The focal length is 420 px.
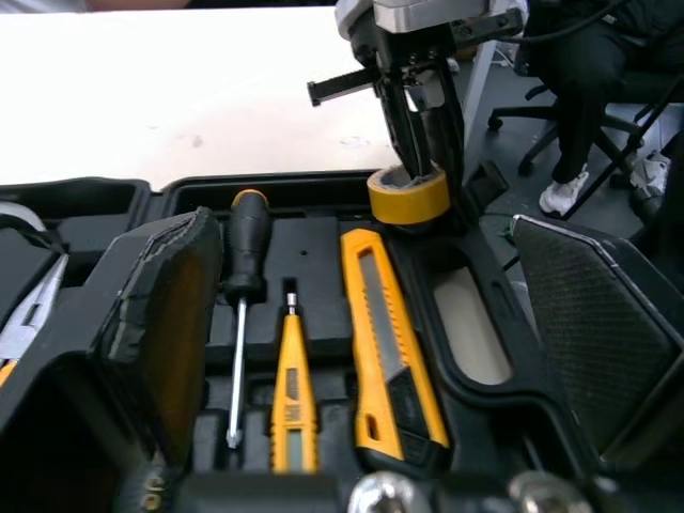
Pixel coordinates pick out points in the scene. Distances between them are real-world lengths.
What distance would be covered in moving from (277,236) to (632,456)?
20.8 centimetres

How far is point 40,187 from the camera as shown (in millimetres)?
253

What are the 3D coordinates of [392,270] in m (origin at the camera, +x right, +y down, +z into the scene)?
(0.028, 0.009, 0.238)

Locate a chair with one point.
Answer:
[639,87]

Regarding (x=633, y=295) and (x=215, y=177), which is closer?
(x=633, y=295)

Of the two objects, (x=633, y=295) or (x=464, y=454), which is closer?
(x=633, y=295)

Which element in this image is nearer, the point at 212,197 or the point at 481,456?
the point at 481,456

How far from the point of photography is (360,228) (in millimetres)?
260

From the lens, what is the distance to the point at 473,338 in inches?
8.29

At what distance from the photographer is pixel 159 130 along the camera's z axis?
0.381 meters

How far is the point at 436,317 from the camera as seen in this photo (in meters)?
0.207

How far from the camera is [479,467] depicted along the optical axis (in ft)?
0.535

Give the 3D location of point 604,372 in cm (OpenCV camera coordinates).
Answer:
(4.3, 1.9, 6.8)

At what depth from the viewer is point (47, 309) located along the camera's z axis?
0.662ft

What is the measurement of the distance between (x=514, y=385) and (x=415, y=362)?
0.144 feet

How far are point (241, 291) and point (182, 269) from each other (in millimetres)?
147

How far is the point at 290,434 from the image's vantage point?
0.563 feet

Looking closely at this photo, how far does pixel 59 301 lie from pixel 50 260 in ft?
0.097
